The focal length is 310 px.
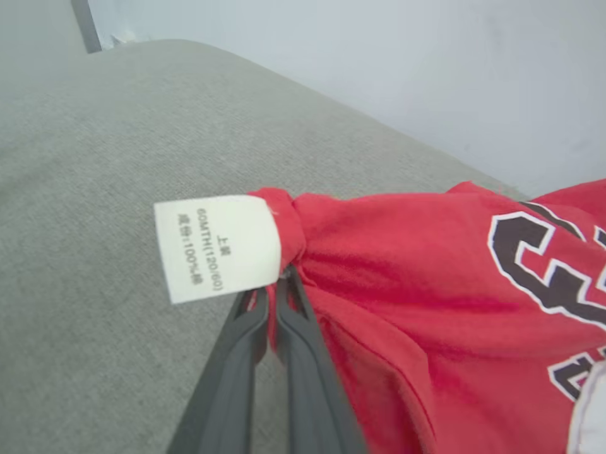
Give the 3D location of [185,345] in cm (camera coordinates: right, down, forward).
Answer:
(-5.9, 6.0, 14.7)

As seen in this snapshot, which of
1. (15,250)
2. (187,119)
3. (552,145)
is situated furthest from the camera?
(552,145)

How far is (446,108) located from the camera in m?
0.501

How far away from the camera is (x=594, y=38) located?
361 millimetres

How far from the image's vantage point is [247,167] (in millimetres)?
241

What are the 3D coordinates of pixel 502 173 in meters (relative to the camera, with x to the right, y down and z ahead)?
(0.298, -0.079, 0.493)

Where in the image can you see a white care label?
(217,246)

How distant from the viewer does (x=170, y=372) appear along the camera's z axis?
0.138m

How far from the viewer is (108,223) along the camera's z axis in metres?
0.196

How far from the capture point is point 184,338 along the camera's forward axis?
0.490ft

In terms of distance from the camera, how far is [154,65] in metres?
0.400

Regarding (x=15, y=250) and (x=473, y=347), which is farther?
(x=15, y=250)

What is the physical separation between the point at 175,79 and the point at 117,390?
0.345 metres

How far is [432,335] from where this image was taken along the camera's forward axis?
5.13 inches

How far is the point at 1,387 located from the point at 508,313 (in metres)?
0.241

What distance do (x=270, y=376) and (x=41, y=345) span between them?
0.399 feet

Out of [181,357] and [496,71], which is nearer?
[181,357]

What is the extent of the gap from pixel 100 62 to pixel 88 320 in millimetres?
403
